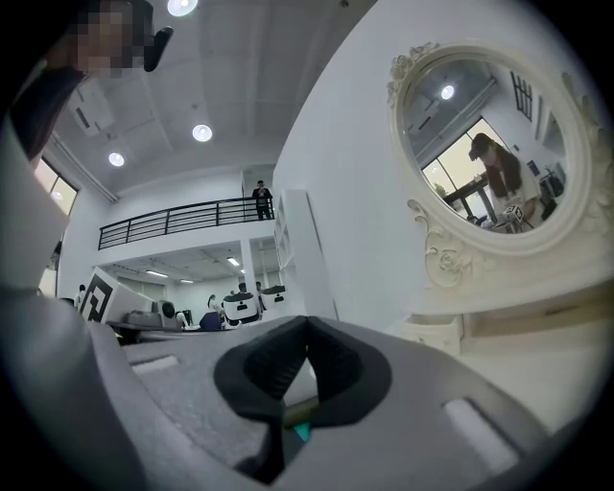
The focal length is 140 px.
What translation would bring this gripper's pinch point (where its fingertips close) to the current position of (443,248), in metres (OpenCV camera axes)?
(0.410, -0.041, 0.233)

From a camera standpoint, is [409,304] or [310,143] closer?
[409,304]

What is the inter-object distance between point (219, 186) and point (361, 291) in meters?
4.618

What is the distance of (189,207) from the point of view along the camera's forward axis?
10.224ft

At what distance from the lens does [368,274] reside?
0.729 metres

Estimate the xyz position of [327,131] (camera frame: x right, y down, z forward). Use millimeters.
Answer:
(137, -817, 883)

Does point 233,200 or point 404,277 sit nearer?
point 404,277

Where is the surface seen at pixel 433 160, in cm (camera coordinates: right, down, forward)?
(41.5, -28.2, 35.2)

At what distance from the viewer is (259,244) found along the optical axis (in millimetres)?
3748

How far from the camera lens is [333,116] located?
0.779m

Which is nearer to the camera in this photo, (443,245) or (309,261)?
(443,245)

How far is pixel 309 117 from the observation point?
110.8 centimetres

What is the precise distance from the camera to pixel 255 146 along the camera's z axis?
4.025m

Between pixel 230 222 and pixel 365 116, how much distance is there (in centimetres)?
360.1

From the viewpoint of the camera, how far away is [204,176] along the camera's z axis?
12.016 feet

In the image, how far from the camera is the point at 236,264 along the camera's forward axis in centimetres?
447.3

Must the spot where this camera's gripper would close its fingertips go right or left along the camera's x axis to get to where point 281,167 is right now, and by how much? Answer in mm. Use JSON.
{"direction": "left", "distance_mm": 469}

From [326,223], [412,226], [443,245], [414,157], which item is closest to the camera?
[443,245]

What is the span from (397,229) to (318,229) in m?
0.771

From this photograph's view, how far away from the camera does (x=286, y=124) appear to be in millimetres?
3805

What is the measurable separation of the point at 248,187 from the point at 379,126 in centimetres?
441.0

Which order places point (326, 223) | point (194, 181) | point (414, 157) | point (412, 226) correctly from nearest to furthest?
point (414, 157) < point (412, 226) < point (326, 223) < point (194, 181)

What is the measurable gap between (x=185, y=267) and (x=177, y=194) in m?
2.243

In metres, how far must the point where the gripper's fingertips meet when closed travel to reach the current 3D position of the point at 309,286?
1.054

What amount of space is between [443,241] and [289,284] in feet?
5.246

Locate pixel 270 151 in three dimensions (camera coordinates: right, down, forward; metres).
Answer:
(-1.243, -3.005, 4.120)

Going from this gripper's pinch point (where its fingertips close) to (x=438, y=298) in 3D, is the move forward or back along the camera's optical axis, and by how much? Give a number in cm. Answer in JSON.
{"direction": "forward", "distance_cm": 25.2}
